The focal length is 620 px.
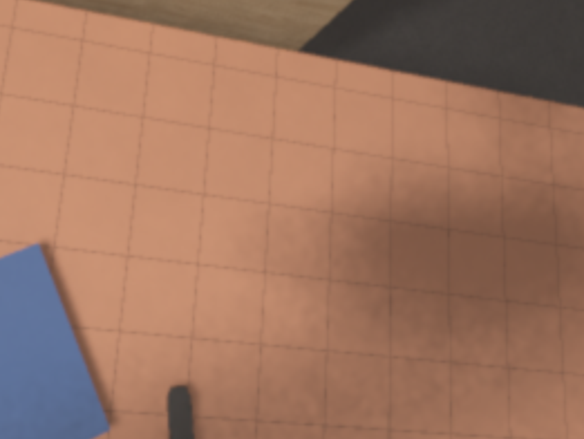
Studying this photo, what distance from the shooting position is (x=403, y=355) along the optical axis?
41.2 cm

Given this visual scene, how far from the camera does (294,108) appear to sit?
15.97 inches

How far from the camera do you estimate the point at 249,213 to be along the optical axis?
383mm

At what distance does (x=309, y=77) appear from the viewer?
414 millimetres

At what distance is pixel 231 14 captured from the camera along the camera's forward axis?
0.94 m

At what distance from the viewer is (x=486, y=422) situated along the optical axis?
429 millimetres

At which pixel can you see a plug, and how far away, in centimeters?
[182, 433], 34.0 centimeters

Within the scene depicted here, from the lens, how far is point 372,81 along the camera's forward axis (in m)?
0.43

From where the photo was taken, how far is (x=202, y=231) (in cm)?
36.8
